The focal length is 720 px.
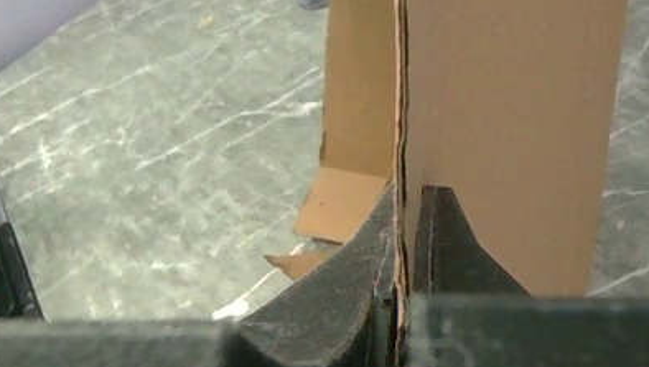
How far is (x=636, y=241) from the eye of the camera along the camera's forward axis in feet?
1.360

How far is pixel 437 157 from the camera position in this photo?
13.5 cm

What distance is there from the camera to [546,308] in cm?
3.3

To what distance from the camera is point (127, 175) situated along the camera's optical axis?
2.199 feet

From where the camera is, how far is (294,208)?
55.8 cm

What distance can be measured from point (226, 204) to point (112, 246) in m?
0.105

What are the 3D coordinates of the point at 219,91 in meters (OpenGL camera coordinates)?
(-0.093, 0.086, -0.681)

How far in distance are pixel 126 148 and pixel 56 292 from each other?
139 millimetres

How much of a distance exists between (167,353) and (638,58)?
1.690ft

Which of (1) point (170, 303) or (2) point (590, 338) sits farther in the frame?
(1) point (170, 303)

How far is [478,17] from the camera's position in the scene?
0.468 ft

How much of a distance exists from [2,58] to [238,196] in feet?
1.517

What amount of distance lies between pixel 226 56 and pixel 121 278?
0.230 meters

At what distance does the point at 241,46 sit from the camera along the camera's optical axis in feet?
2.310

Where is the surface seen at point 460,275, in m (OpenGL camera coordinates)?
(0.018, -0.012, -0.092)

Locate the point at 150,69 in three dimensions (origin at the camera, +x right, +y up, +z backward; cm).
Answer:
(-17.0, 11.6, -74.9)

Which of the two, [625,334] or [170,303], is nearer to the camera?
[625,334]

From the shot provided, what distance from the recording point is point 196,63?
0.720 m

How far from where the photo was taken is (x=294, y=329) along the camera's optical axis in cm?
7.7

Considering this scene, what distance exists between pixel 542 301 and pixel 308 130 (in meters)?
0.564
